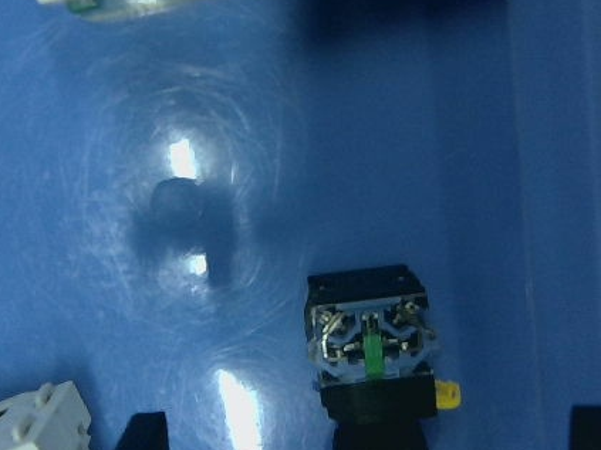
What is the direct line distance between the surface at (68, 97) and the surface at (567, 183)? A rough figure will do.
approx. 15 cm

What is the direct line distance between the surface at (12, 379) and the surface at (530, 426)? A rough figure will do.
approx. 17 cm

What is the direct line distance between the surface at (402, 239) and the surface at (553, 345)? A rough figure will do.
approx. 6 cm

What's the camera depth reading for the surface at (68, 97)? A rough figure will do.
approx. 19 cm

please estimate depth for the surface at (12, 379)
A rough figure will do.
approx. 21 cm

The surface at (364, 88): more than 47 cm from the lens or not? Reply YES or NO.
NO

What depth does the camera see the surface at (402, 239) at? A rough figure will do.
approx. 21 cm

